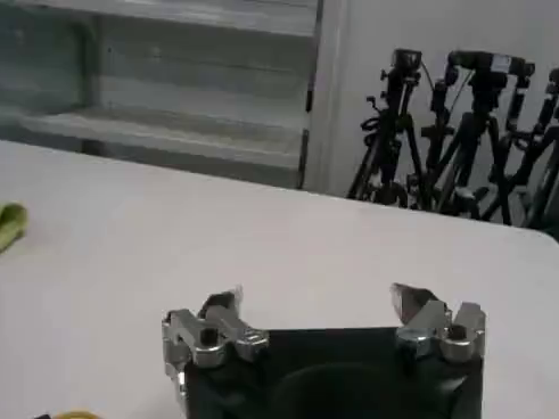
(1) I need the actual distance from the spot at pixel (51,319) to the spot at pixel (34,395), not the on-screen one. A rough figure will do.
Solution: 8 centimetres
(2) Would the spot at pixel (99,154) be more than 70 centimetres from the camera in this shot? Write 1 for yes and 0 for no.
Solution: 1
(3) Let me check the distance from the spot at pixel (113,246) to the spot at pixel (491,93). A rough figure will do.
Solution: 111 centimetres
